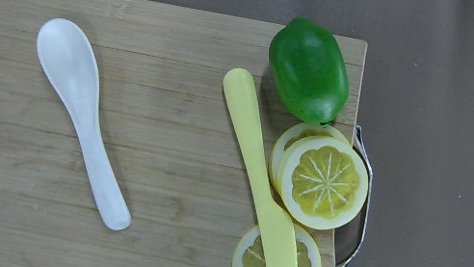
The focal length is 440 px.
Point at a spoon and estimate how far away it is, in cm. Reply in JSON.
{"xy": [66, 57], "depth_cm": 31.2}
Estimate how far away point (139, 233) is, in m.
0.304
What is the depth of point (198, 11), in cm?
33.7
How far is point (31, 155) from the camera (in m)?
0.314
